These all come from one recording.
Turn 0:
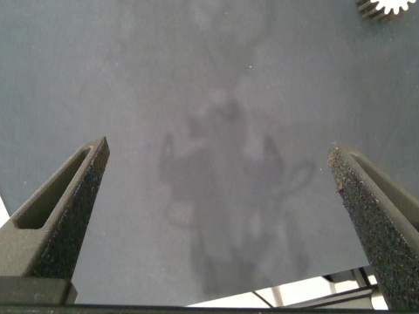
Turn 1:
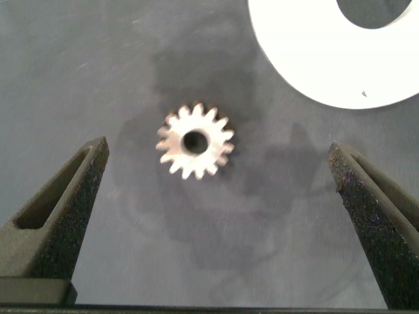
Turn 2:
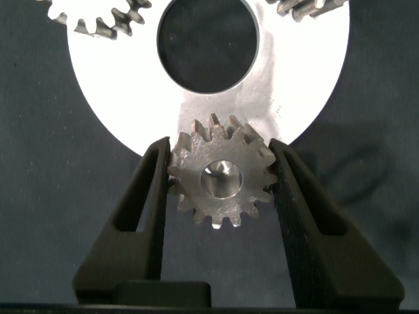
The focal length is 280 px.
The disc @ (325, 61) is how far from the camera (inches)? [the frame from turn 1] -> 7 in
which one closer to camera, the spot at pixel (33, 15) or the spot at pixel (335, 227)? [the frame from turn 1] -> the spot at pixel (33, 15)
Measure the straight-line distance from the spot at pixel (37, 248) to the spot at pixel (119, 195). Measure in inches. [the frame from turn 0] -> 10 in
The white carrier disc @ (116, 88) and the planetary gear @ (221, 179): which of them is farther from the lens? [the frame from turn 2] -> the white carrier disc
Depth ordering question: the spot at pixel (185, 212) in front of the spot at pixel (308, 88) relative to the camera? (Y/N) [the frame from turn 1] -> N
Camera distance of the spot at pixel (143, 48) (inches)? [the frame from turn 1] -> 6 in
